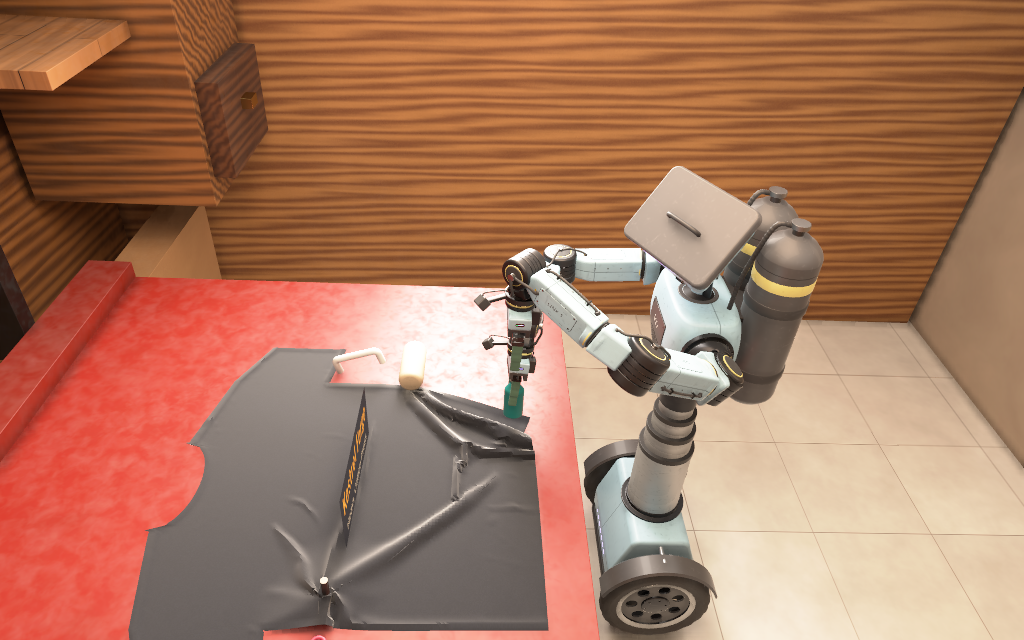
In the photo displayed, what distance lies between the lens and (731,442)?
2.97m

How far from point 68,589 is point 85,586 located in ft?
0.11

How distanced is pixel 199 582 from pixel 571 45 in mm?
2314

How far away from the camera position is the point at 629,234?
1.68m

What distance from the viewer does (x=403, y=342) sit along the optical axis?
85.92 inches

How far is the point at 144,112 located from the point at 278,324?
35.40 inches

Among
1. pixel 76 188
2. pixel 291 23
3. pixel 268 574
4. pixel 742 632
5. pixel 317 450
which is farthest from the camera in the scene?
pixel 291 23

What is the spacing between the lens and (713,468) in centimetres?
284.5

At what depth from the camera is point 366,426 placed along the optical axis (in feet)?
5.99

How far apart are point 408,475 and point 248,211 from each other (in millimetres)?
1979

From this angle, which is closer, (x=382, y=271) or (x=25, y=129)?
(x=25, y=129)

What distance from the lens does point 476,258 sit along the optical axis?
11.253 feet

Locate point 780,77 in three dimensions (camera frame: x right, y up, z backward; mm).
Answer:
(1116, 1008, -2928)

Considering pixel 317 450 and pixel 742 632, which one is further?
pixel 742 632

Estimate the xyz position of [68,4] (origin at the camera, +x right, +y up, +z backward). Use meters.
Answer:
(-1.374, 0.977, -2.183)

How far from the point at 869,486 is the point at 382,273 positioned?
2.35 m

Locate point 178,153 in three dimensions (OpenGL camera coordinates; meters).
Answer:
(-1.176, 0.587, -2.484)

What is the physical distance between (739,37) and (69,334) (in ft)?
8.56

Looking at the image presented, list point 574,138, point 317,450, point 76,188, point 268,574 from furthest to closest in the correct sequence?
point 574,138
point 76,188
point 317,450
point 268,574

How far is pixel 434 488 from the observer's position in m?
1.74

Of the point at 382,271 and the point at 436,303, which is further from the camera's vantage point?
the point at 382,271

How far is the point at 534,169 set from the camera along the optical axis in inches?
124.16

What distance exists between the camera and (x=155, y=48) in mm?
2267
